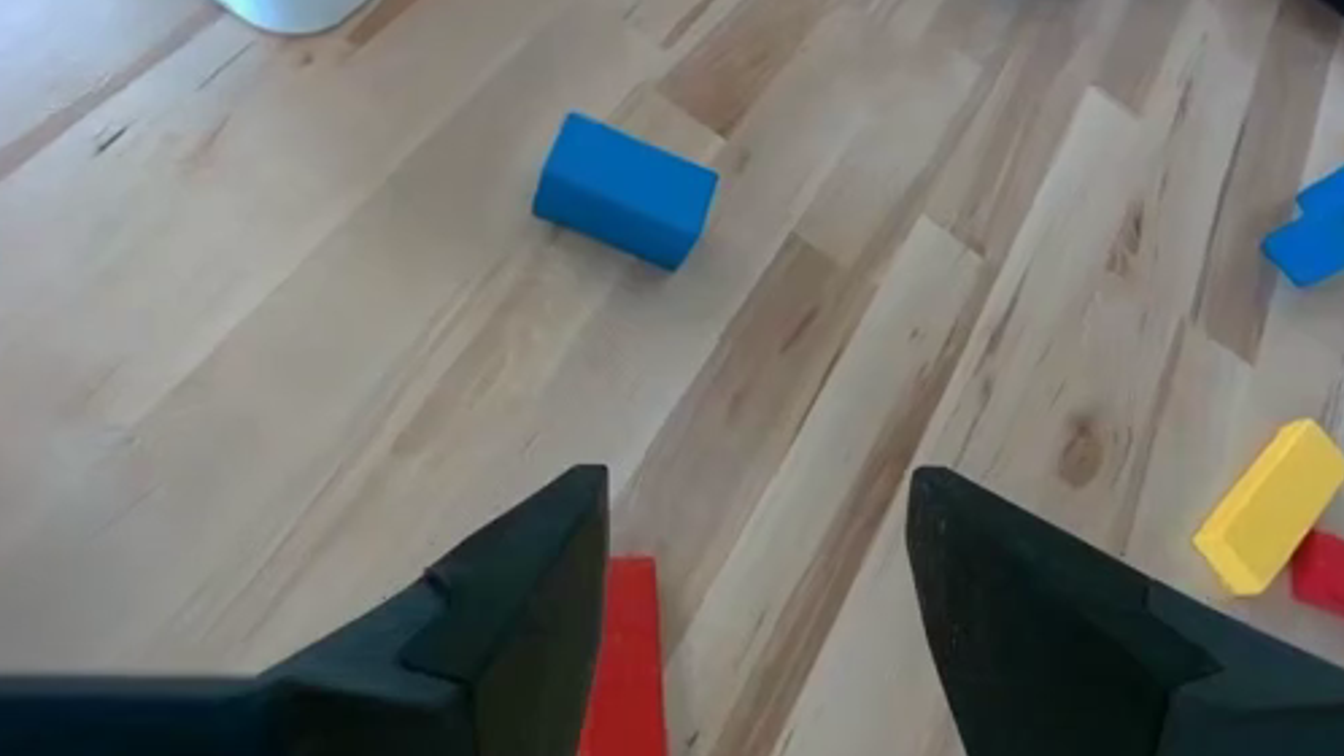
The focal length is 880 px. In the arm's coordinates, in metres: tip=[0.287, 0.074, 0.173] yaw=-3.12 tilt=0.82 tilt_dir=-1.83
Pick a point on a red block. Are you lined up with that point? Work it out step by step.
Red block: pixel (622, 692)
Going straight down, the gripper lands at: (557, 663)
Error right in the picture ~ 0.018 m
Error up in the picture ~ -0.009 m
Picture right, in the arm's axes = (cos(yaw), sin(yaw)) = (cos(-3.12), sin(-3.12)) = (-1.000, -0.022)
Picture up, in the arm's axes = (-sin(yaw), cos(yaw)) = (0.022, -1.000)
Move = error right * picture right + error up * picture up = 0.018 * (-1.000, -0.022) + (-0.009) * (0.022, -1.000) = (-0.018, 0.009) m
New position = tip + move = (0.287, 0.074) + (-0.018, 0.009) = (0.269, 0.083) m
Length of the move = sqrt((-0.018)**2 + 0.009**2) = 0.02012 m
Lined up (within 0.02 m)? 0.02012 >= 0.02, so no
